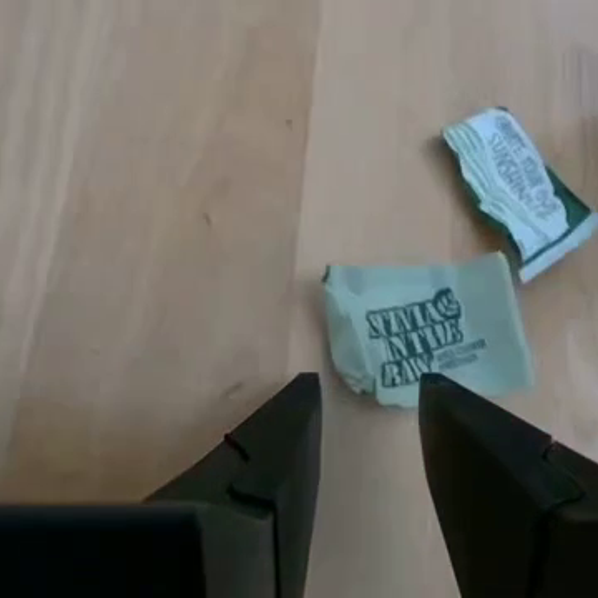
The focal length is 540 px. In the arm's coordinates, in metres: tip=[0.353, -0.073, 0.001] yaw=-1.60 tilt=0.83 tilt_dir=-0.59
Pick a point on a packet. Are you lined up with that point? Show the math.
Packet: at (524, 198)
Spot straight below the gripper: (336, 398)
Offset right in the picture ≈ 0.062 m
Offset up in the picture ≈ 0.062 m
Picture right, in the arm's axes = (cos(yaw), sin(yaw)) = (cos(-1.60), sin(-1.60)) = (-0.029, -1.000)
Picture up, in the arm's axes = (-sin(yaw), cos(yaw)) = (1.000, -0.029)
Move = offset right * picture right + offset up * picture up = 0.062 * (-0.029, -1.000) + 0.062 * (1.000, -0.029) = (0.060, -0.064) m
Goal = tip + move = (0.353, -0.073) + (0.060, -0.064) = (0.413, -0.137) m
Length of the move = sqrt(0.060^2 + (-0.064)^2) = 0.088 m
Lined up (within 0.02 m)? 0.088 >= 0.02, so no
